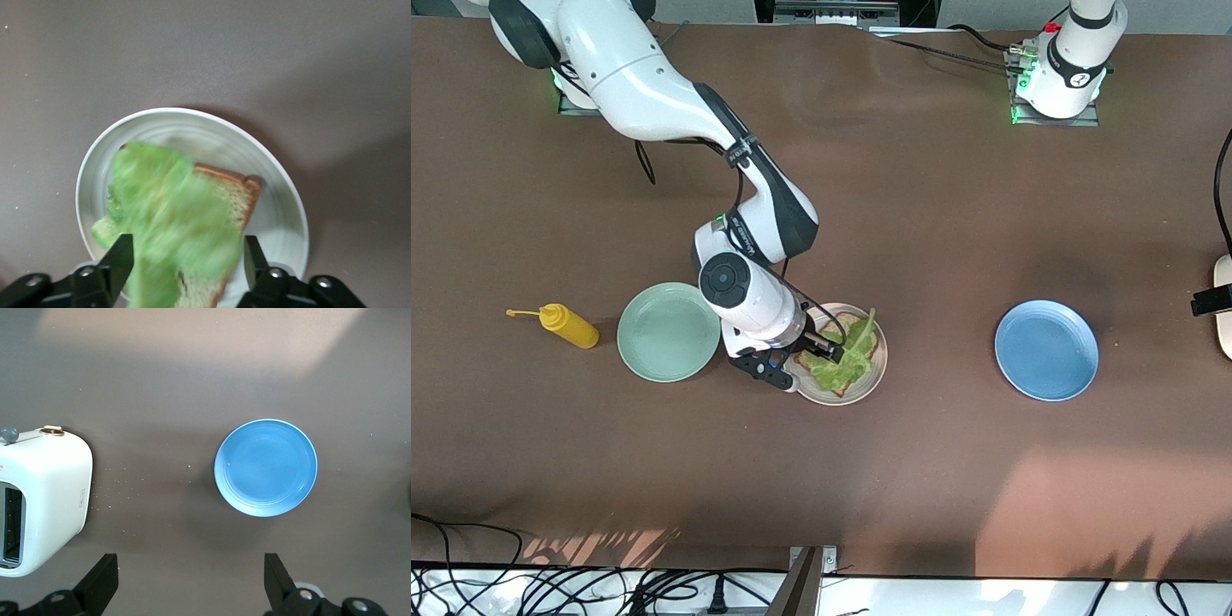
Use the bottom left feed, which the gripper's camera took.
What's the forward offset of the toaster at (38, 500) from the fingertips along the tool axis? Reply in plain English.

The forward distance from the fingertips along the gripper's axis to the toaster at (38, 500) is 0.202 meters.

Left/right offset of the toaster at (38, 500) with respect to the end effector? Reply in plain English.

For the fingers to line up with the toaster at (38, 500), the hand should shift 0.242 meters to the left.

